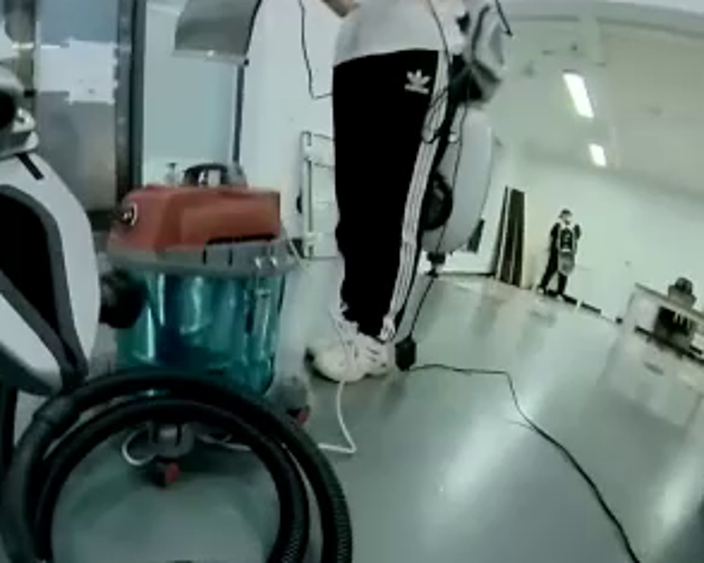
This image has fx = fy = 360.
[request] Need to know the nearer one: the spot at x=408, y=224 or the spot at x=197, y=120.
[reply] the spot at x=408, y=224
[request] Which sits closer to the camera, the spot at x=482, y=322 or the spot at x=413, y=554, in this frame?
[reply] the spot at x=413, y=554
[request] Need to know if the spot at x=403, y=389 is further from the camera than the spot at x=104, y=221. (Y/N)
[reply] N
